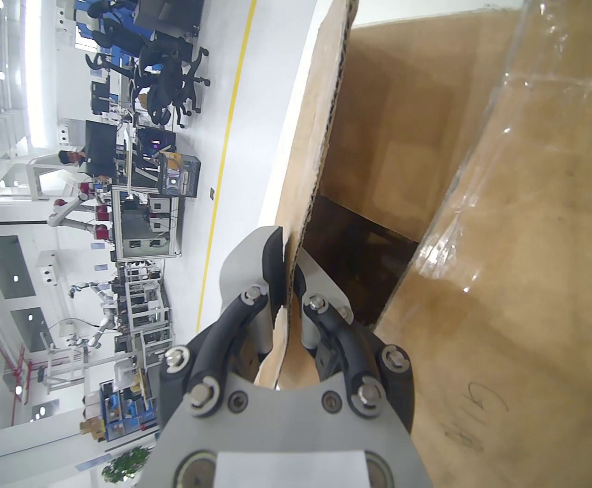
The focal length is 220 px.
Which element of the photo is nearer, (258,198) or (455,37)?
(455,37)

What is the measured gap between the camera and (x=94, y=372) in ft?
13.409

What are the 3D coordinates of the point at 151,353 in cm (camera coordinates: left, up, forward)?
(277.0, -218.2, 433.2)

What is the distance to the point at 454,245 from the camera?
98 mm

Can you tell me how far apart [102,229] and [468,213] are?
3994 mm

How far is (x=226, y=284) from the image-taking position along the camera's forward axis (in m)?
0.100

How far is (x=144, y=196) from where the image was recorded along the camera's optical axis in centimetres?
298.2

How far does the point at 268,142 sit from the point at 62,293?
18.098ft

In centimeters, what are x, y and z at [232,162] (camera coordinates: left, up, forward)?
(49.2, 74.1, 194.8)

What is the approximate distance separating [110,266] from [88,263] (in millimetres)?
427

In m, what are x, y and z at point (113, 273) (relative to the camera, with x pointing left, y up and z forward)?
(3.673, -0.588, 4.505)

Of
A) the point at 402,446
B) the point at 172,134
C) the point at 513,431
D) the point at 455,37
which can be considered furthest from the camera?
the point at 172,134

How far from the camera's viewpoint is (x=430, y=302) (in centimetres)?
10.6

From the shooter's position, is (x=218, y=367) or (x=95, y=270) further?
(x=95, y=270)

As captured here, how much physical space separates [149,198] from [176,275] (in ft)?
4.647

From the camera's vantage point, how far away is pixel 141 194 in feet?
9.478

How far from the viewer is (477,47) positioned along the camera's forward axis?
0.099m

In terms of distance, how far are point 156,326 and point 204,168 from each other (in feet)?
11.526

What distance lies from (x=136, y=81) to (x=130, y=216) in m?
1.704

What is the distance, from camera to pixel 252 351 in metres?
0.088

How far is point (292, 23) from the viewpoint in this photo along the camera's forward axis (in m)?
1.260

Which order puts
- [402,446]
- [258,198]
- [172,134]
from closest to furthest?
[402,446] → [258,198] → [172,134]
